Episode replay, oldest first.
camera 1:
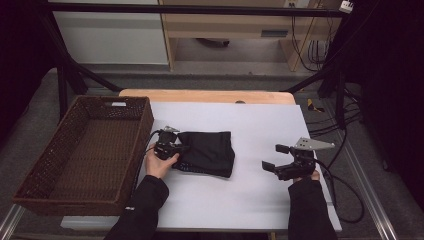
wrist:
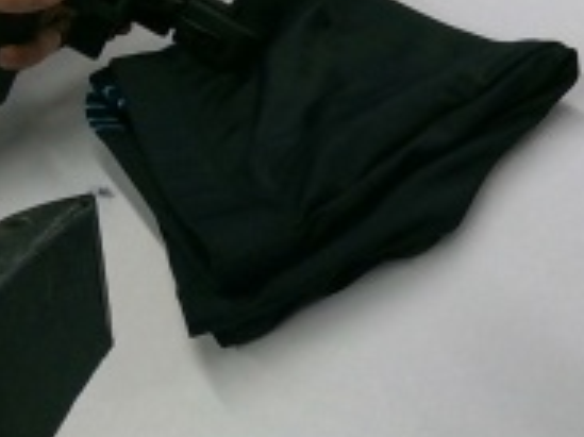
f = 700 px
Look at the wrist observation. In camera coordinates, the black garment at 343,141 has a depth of 251 millimeters.
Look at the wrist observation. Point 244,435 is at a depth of 220 millimeters.
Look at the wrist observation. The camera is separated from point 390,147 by 249 millimeters.
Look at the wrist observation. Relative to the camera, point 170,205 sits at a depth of 265 millimeters.
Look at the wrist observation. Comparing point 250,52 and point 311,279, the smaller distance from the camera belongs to point 311,279.
